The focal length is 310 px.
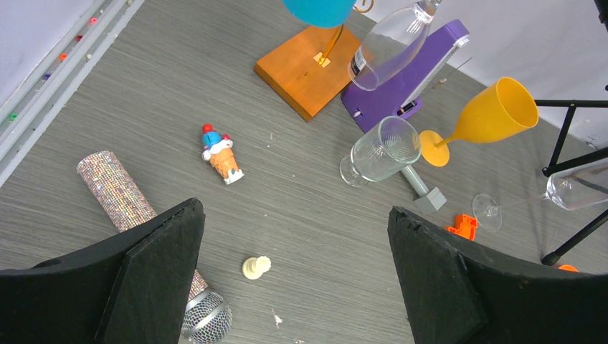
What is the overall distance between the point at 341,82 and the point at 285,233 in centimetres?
27.0

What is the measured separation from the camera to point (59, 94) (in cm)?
39.3

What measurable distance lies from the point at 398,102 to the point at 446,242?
407mm

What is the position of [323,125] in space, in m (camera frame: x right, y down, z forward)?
(0.032, -0.077, 0.501)

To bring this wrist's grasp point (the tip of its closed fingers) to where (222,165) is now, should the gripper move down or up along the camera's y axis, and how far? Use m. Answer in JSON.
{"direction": "up", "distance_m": 0.027}

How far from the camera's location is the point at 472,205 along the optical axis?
568mm

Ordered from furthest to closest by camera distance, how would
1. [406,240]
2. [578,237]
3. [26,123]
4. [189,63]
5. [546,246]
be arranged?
1. [546,246]
2. [578,237]
3. [189,63]
4. [26,123]
5. [406,240]

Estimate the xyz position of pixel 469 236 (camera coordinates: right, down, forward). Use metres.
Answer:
(0.280, 0.108, 0.518)

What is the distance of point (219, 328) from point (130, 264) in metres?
0.26

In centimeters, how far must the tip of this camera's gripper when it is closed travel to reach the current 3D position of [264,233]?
26.2

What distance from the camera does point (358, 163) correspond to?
428 mm

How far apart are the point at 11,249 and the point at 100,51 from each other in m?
0.26

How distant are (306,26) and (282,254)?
0.41m

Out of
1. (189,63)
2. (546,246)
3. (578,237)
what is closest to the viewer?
(189,63)

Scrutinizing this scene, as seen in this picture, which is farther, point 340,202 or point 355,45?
point 355,45

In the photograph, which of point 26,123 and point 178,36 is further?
point 178,36

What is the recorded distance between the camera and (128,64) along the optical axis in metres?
0.41

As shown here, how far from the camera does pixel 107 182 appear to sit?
319mm

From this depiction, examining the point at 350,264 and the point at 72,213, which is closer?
the point at 72,213

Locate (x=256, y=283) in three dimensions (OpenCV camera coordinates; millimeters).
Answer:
(-58, 134, 373)

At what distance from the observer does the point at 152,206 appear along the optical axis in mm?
359

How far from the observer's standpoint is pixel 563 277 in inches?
2.33

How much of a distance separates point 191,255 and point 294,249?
0.942 ft

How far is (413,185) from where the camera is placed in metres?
0.51

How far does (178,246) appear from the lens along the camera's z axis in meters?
0.12

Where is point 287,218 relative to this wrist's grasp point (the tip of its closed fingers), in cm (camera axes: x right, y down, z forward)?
(-1.9, 4.3, 27.0)

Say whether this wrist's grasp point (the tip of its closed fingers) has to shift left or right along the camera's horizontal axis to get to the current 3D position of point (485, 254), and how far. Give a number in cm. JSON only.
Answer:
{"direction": "right", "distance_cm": 5.3}
